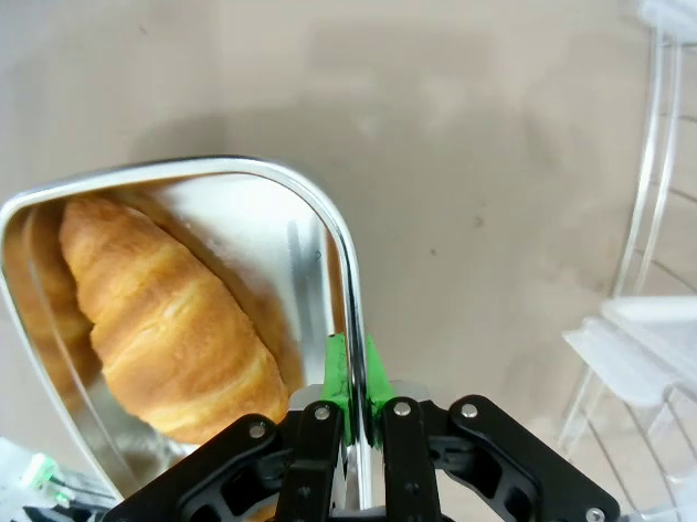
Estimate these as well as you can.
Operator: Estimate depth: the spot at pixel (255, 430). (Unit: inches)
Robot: 3.7
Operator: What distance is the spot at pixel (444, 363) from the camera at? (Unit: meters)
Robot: 0.222
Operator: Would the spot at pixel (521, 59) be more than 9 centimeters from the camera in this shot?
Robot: Yes.
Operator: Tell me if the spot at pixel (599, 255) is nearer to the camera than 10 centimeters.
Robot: No.
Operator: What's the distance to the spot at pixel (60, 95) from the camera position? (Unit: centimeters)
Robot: 17.3
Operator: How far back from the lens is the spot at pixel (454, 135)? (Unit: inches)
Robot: 6.8
